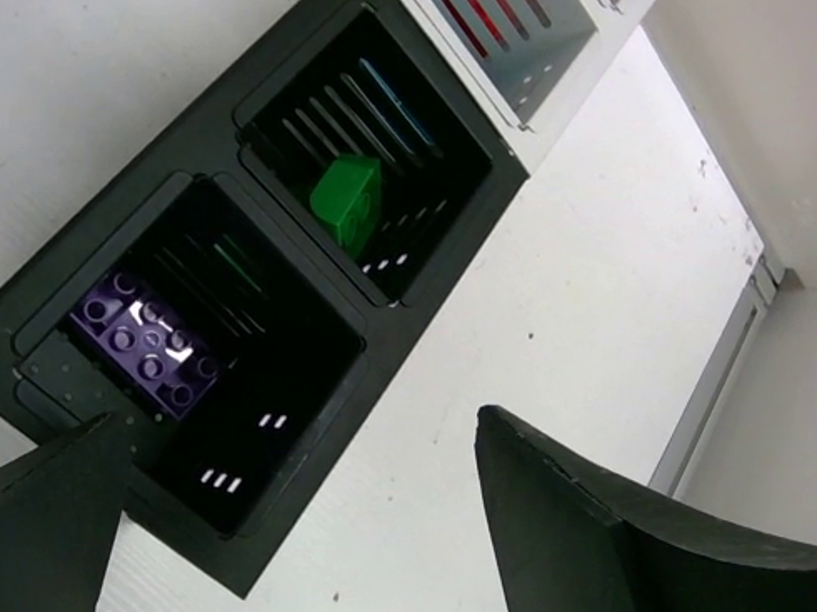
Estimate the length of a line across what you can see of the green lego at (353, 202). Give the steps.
Actual size: about 3.1 cm
Endpoints: (318, 183), (379, 217)
Size in pixels = sqrt((379 - 318)^2 + (217 - 183)^2) = 70 px
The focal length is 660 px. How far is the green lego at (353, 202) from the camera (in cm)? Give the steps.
Distance from the camera = focal length * actual size / size in pixels = 660 * 3.1 / 70 = 29.2 cm
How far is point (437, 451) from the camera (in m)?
0.390
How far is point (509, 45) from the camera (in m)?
0.320
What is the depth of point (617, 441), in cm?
47.5
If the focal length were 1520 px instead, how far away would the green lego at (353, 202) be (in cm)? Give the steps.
Distance from the camera = focal length * actual size / size in pixels = 1520 * 3.1 / 70 = 67.3 cm
